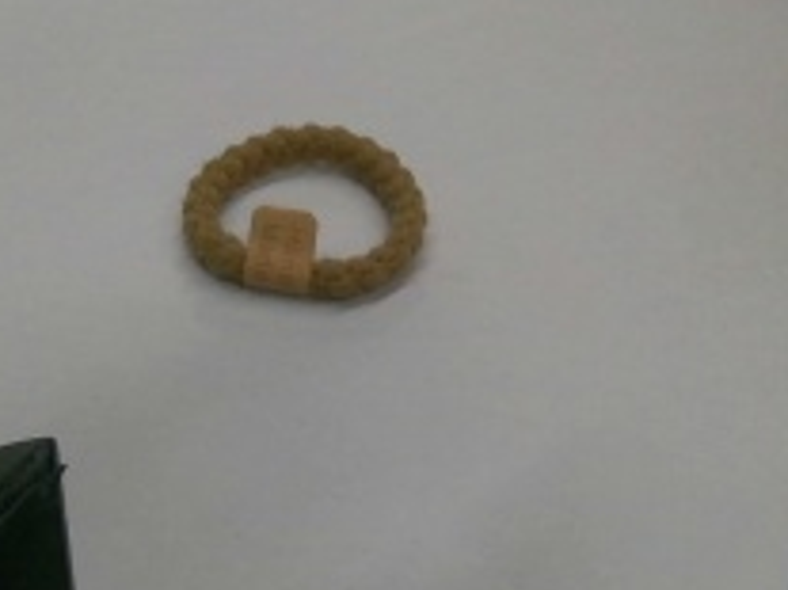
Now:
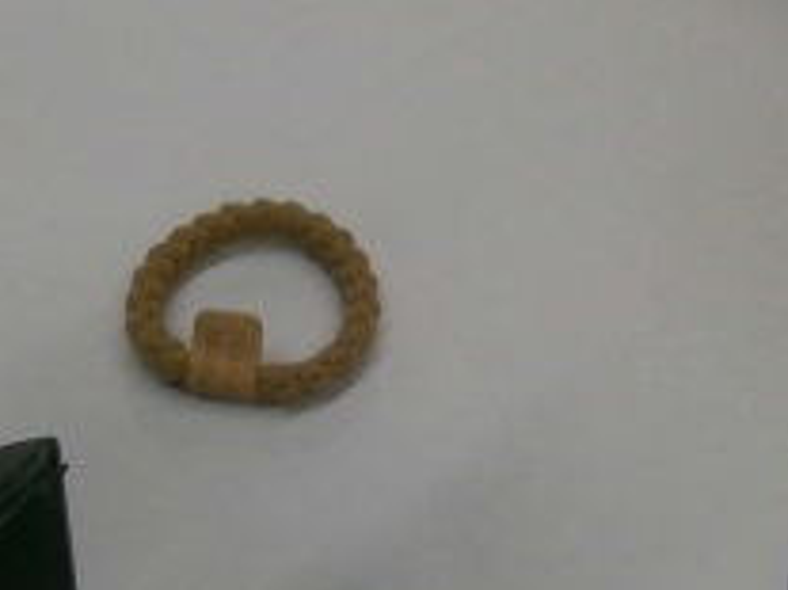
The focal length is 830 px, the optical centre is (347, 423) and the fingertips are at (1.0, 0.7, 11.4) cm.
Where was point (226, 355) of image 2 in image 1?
[282, 249]
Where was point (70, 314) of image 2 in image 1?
[126, 220]
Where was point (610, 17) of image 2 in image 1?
out of view
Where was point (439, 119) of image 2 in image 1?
[476, 68]
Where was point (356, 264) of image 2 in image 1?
[402, 180]
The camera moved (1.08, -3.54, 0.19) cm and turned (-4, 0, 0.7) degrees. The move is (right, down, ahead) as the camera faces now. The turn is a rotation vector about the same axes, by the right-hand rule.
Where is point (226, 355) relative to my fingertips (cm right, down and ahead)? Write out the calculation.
Same point in image 1: (282, 249)
Lens distortion: small
Without the rotation = (282, 249) rotated by (4, 0, -0.7) degrees = (278, 188)
Parallax in y = 188 - 355 = -167 px
Pixels from centre = 188 - 423 = -235 px
Depth = (focal length * move down - pixels from centre * move ahead) / parallax = (830 * (-3.54) - (-235) * 0.19) / (-167) = (-2938.2 - (-44.65)) / (-167) = -2893.55 / (-167) = 17.3 cm
Right of the camera = (x - centre x) * depth / focal length = (226 - 347) * 17.3 / 830 = -2.5 cm
Down from the camera = (y - centre y) * depth / focal length = (355 - 423) * 17.3 / 830 = -1.4 cm
From the fingertips = (right, down, depth) - fingertips = (-2.5, -1.4, 17.3) - (1.0, 0.7, 11.4) = (-3.5, -2.1, 5.9) cm
Would the fingertips close on that exact spot? no
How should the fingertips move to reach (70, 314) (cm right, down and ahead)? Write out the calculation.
Same point in image 1: (126, 220)
Lens distortion: small
Without the rotation = (126, 220) rotated by (4, 0, -0.7) degrees = (119, 160)
Parallax in y = 160 - 314 = -154 px
Pixels from centre = 160 - 423 = -263 px
Depth = (focal length * move down - pixels from centre * move ahead) / parallax = (830 * (-3.54) - (-263) * 0.19) / (-154) = (-2938.2 - (-49.97)) / (-154) = -2888.23 / (-154) = 18.8 cm
Right of the camera = (x - centre x) * depth / focal length = (70 - 347) * 18.8 / 830 = -6.3 cm
Down from the camera = (y - centre y) * depth / focal length = (314 - 423) * 18.8 / 830 = -2.5 cm
From the fingertips = (right, down, depth) - fingertips = (-6.3, -2.5, 18.8) - (1.0, 0.7, 11.4) = (-7.3, -3.2, 7.4) cm
Would the fingertips close on that exact spot? no
